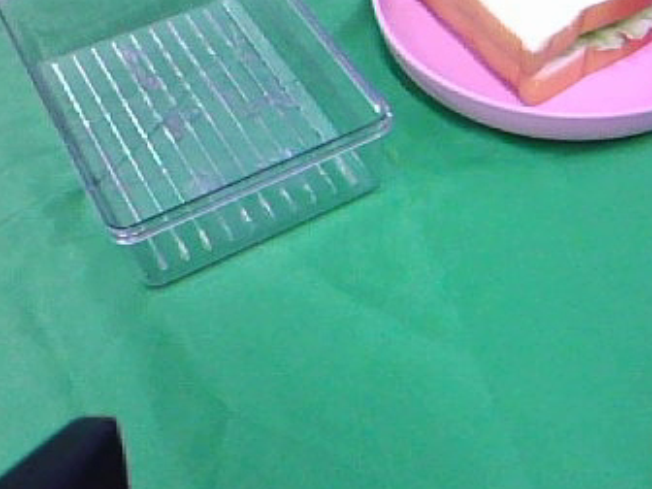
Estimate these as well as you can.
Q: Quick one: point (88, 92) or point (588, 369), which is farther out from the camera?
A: point (88, 92)
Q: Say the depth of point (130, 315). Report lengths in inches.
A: 16.9
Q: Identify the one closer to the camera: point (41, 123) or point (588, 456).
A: point (588, 456)
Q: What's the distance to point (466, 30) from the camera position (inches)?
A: 19.9
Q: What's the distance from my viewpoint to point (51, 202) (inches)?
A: 18.6
